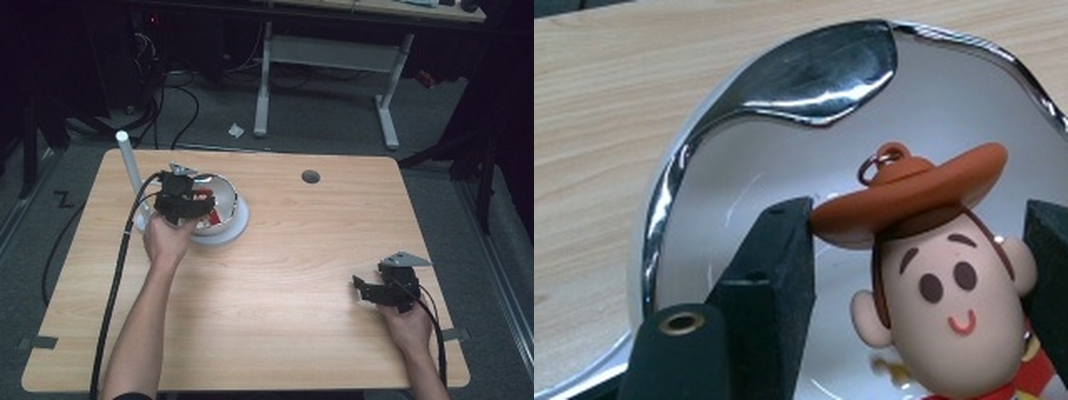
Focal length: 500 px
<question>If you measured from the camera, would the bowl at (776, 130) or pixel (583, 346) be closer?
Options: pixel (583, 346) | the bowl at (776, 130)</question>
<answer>the bowl at (776, 130)</answer>
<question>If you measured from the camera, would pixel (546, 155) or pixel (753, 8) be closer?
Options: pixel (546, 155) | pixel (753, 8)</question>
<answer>pixel (546, 155)</answer>
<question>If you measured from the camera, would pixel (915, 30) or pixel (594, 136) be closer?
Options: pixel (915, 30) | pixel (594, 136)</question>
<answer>pixel (915, 30)</answer>
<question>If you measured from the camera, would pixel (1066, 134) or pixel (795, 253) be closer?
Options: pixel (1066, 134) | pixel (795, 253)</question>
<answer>pixel (795, 253)</answer>
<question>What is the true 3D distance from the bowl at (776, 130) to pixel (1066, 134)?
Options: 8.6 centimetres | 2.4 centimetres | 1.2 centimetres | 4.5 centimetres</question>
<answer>8.6 centimetres</answer>
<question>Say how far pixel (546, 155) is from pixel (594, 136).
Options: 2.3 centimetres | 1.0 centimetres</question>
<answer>2.3 centimetres</answer>
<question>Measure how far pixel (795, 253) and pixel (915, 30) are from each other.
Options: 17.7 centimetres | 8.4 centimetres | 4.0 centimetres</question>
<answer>8.4 centimetres</answer>
